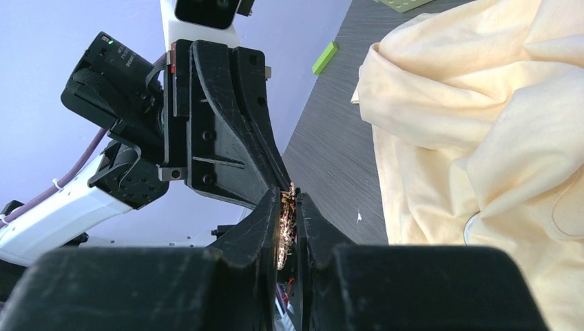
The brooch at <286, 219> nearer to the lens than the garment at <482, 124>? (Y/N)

Y

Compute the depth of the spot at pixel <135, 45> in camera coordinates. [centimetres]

57.9

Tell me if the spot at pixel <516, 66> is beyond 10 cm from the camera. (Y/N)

Y

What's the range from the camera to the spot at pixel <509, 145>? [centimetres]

19.8

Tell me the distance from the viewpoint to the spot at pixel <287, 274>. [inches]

20.1

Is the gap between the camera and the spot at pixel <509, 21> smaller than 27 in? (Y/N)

Y

